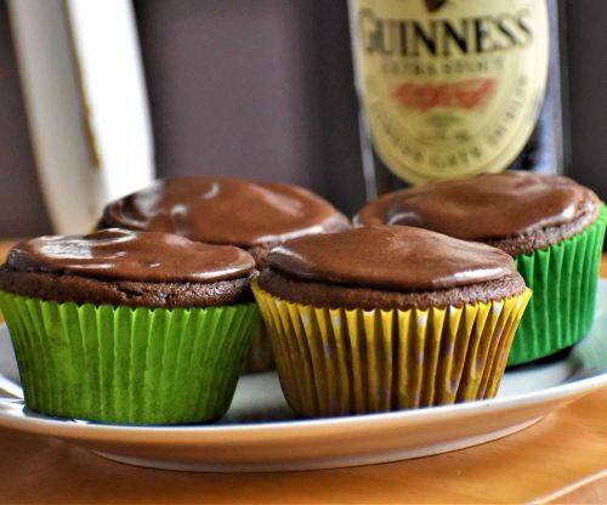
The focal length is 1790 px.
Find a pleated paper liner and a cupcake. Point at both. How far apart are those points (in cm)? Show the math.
Pleated paper liner: pixel (389, 353), depth ≈ 44.7 cm
Cupcake: pixel (389, 318), depth ≈ 44.0 cm
Gap in the image plane ≈ 0.9 cm
Depth gap = 44.7 - 44.0 = 0.7 cm
Distance = sqrt(gap in the image plane^2 + depth gap^2) = sqrt(0.9^2 + 0.7^2) = 1.1 cm
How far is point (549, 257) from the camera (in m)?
0.502
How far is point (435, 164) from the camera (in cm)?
66.4
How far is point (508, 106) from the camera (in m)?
0.648
